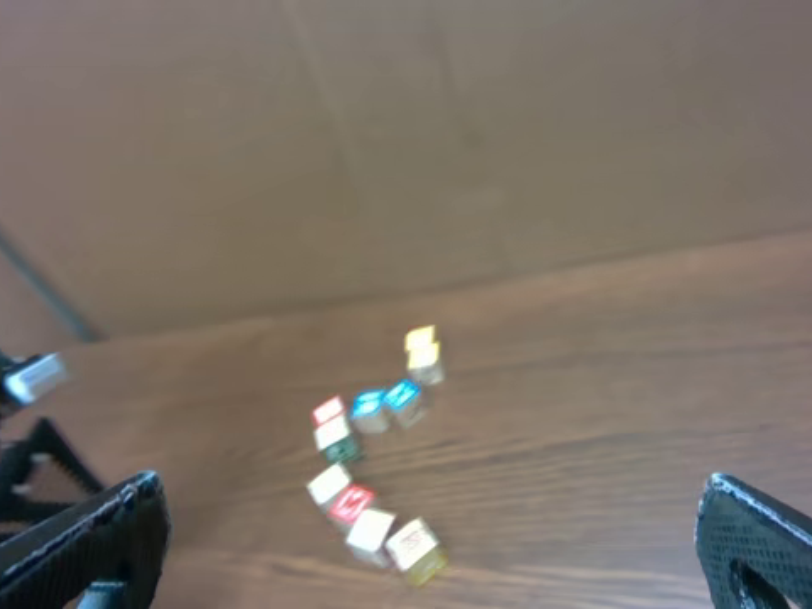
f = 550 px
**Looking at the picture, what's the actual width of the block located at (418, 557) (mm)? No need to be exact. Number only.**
35

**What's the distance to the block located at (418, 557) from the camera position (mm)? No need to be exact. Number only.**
409

